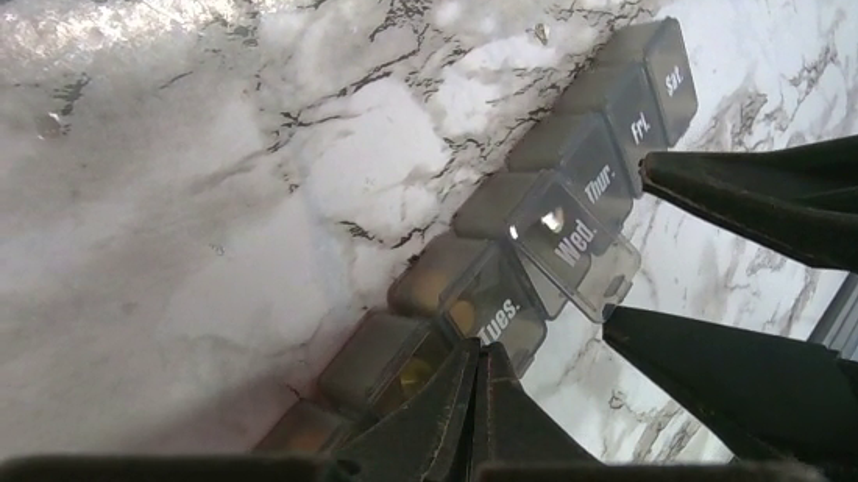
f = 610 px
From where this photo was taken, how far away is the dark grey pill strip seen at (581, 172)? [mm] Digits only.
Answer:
182
